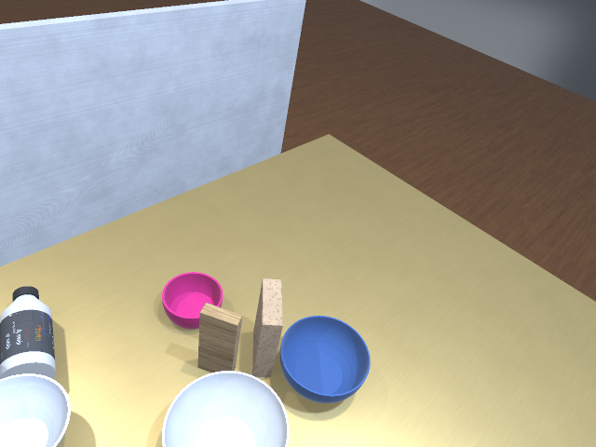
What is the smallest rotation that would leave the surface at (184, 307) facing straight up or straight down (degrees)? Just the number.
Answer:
0
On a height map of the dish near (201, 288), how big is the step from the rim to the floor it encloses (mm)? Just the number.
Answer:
34
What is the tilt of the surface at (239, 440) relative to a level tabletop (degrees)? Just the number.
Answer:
0
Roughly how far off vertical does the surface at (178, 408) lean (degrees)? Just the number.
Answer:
24
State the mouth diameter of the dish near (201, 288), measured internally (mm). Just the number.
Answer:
78
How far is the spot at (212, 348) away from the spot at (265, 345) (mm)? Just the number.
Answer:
66
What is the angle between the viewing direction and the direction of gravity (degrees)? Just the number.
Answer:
50
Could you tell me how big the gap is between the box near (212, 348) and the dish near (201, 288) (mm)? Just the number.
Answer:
40
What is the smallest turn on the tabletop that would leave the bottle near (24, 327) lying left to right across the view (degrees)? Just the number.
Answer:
66
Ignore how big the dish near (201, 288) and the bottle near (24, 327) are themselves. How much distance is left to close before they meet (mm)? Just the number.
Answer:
137
